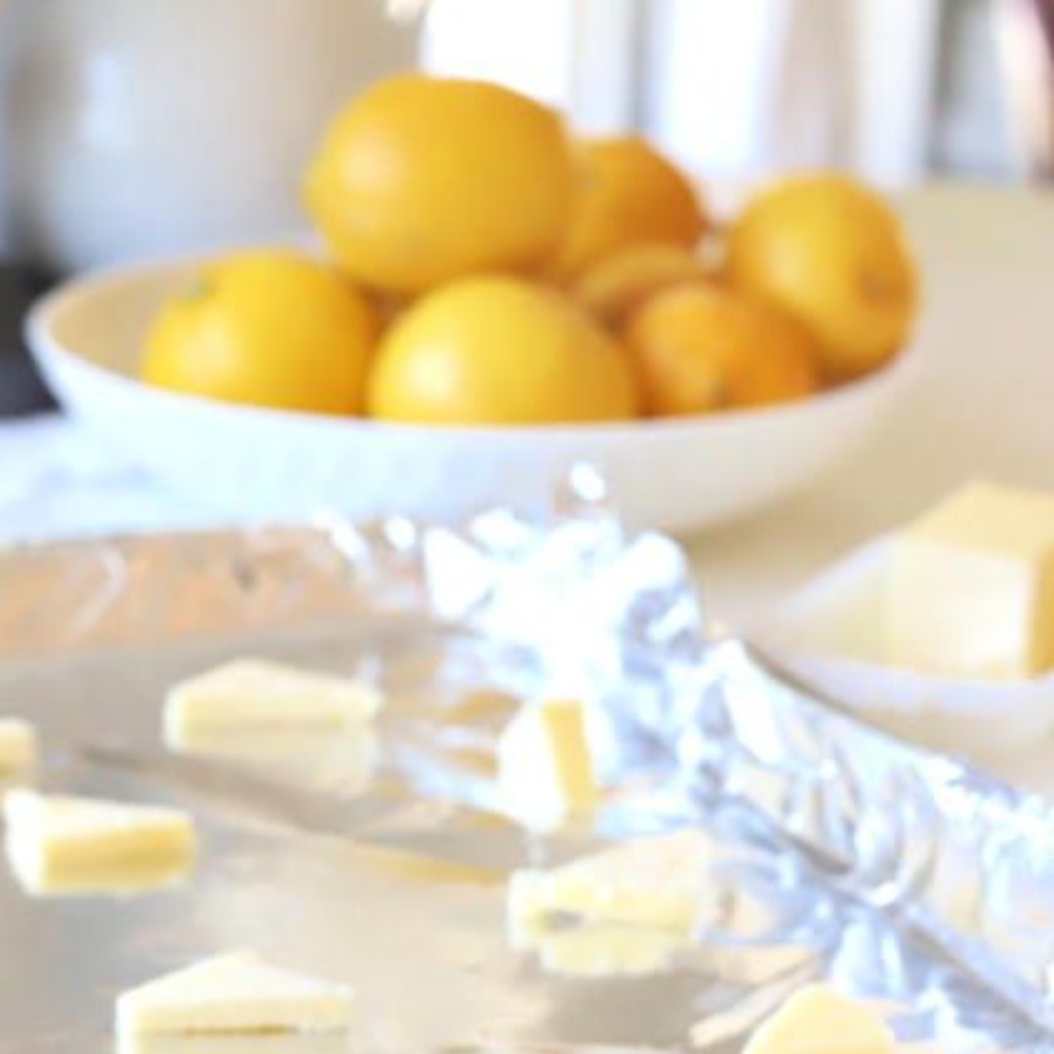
[request] How broad is the yellow lemon seen at [438, 183]? [inches] Reply in plain English.
[reply] About 2.8 inches, judging by the image.
[request] How much length does the white bowl of lemons seen at [493, 330] have? [inches] Reply in plain English.
[reply] Maybe 9.1 inches.
